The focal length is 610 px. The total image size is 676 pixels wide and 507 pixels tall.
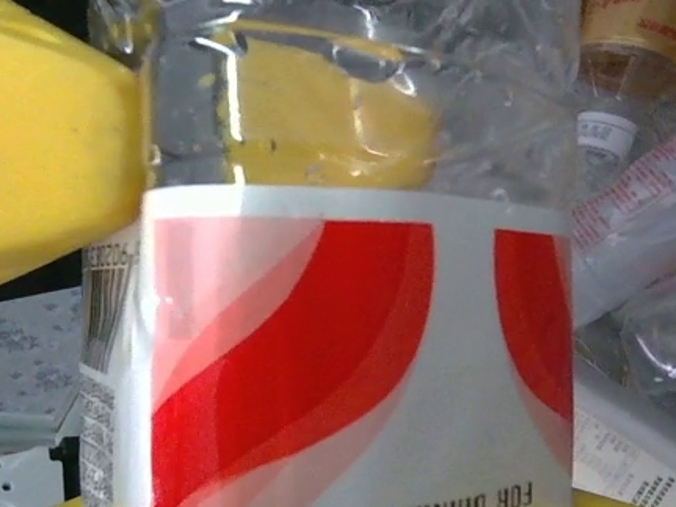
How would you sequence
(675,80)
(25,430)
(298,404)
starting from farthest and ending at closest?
(25,430) > (675,80) > (298,404)

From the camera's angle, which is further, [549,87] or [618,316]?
[618,316]

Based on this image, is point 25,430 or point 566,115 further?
point 25,430

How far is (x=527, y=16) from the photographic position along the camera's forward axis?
0.068 meters

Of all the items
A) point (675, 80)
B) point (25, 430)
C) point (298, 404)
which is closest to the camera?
point (298, 404)

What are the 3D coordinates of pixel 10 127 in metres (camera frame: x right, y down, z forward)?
(-0.030, -0.012, 0.057)

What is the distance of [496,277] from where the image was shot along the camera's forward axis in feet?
0.197

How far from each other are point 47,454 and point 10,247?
17.11 inches

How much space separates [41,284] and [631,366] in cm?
29.0

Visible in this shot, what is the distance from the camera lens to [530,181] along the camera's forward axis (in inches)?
2.53

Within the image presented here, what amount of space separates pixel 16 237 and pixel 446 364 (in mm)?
43

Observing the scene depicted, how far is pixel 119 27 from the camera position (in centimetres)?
6.2

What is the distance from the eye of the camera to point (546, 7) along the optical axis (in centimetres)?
7.0

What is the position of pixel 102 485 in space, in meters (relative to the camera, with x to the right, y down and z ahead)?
(-0.023, 0.023, 0.059)

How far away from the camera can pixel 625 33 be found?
0.993 feet

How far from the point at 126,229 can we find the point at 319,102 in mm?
22

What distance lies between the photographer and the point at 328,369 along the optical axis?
0.174 ft

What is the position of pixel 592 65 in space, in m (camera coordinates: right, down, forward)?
(0.132, -0.098, 0.324)

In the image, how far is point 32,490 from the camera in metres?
0.409

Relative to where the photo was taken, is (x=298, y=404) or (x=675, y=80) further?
(x=675, y=80)

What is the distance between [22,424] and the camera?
2.395ft
